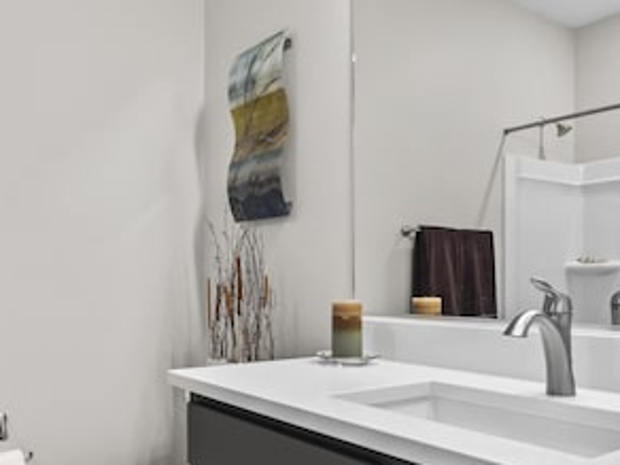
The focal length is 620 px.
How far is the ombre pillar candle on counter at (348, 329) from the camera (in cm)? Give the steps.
Edge pixels: (347, 300), (347, 359)
Physical span ≈ 14.8 cm
Span in pixels = 359 − 300 = 59 px
Depth = focal length × physical span ÷ span in pixels = 620 × 14.8 ÷ 59 = 155.5 cm
